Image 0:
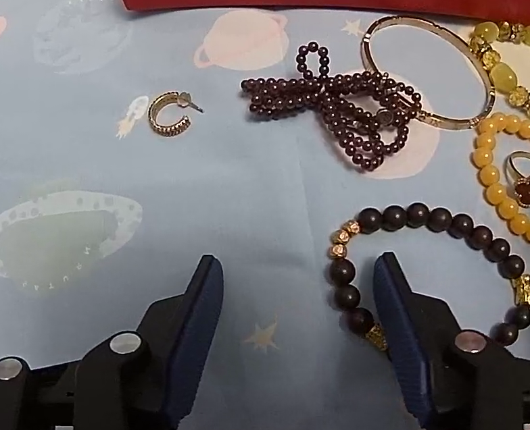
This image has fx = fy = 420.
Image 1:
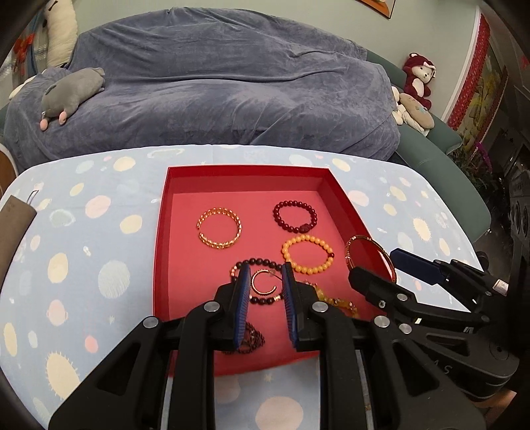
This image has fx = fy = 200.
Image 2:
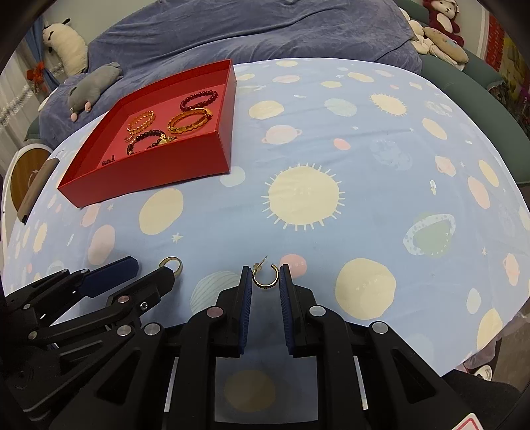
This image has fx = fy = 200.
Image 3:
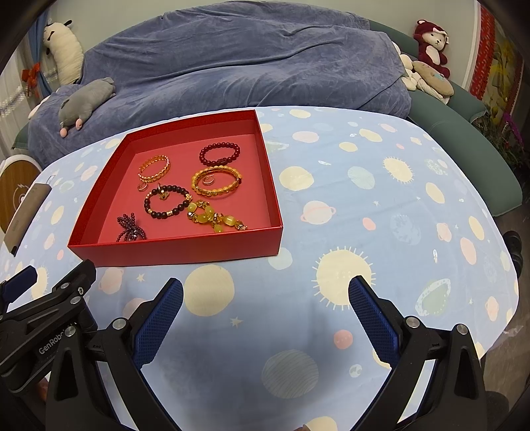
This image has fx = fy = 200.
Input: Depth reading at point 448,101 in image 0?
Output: 150 mm
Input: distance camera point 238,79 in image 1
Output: 921 mm
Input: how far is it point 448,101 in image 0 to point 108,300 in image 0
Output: 147 mm
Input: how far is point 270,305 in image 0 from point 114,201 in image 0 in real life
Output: 65 mm
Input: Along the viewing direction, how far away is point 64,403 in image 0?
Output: 71 mm
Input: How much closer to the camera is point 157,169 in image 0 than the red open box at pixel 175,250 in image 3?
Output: 31 mm
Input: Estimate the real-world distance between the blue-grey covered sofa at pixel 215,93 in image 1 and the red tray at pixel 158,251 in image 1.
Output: 794 mm
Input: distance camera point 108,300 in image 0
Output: 130 mm
